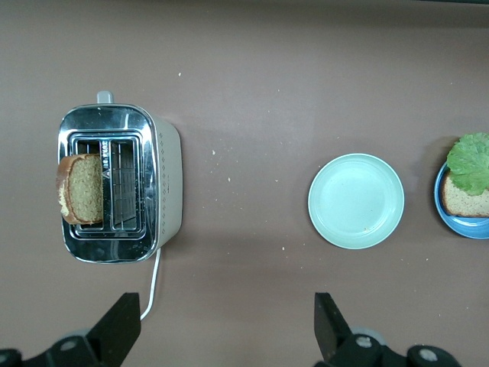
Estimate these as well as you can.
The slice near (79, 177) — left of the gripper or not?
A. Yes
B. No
A.
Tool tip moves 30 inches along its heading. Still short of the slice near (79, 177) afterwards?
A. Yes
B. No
B.
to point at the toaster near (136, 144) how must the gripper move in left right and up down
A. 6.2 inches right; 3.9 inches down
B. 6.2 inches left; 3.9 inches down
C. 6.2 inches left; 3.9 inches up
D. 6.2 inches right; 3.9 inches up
C.
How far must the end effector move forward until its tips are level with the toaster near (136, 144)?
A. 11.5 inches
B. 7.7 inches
A.
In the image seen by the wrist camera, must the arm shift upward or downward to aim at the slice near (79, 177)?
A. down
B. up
B.
